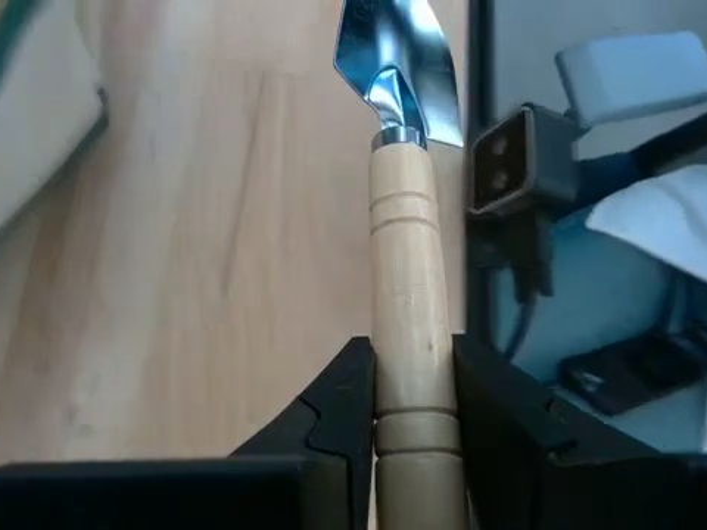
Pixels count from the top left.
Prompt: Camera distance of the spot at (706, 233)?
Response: approx. 0.513 meters

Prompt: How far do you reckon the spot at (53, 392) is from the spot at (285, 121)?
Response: approx. 0.148 meters

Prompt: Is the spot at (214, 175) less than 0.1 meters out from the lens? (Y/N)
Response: N

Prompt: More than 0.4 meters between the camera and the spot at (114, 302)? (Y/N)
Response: N

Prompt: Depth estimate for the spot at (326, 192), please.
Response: approx. 0.226 meters

